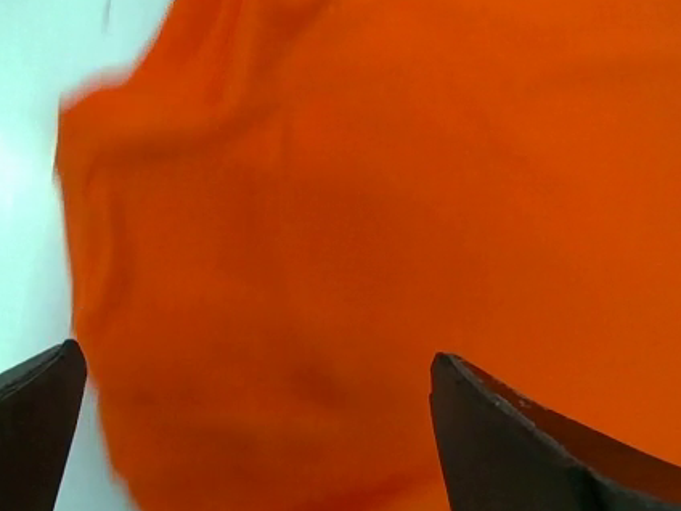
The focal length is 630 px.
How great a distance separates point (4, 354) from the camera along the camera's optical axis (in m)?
0.229

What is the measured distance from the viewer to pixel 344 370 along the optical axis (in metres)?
0.279

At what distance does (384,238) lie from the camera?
288 mm

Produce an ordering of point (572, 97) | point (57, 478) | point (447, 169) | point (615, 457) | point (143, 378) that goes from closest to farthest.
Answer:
point (615, 457), point (57, 478), point (143, 378), point (447, 169), point (572, 97)

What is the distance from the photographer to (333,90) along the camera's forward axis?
0.917 ft

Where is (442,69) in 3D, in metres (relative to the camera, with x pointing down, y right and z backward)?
(-0.085, 0.046, -0.300)

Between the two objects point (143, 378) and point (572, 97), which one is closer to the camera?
point (143, 378)

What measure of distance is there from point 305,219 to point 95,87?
0.101 m

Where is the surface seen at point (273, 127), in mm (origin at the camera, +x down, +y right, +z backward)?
(-54, -29, -267)

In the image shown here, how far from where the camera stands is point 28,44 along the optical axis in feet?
0.765

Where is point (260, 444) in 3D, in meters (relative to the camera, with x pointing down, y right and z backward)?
(0.081, -0.034, -0.263)

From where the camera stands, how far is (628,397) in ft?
1.121

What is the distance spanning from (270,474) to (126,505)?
0.062m

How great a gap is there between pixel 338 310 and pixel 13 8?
0.177 metres

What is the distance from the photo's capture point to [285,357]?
0.267 meters

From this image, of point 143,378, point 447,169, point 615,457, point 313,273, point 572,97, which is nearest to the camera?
point 615,457

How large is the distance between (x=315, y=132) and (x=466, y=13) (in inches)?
3.74

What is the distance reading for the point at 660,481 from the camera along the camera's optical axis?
0.260ft

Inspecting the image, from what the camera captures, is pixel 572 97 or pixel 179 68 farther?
pixel 572 97

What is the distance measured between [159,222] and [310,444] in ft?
0.379

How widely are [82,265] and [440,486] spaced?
0.190m

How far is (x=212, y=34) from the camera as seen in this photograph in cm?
25.2

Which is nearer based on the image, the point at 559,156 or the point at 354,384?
the point at 354,384
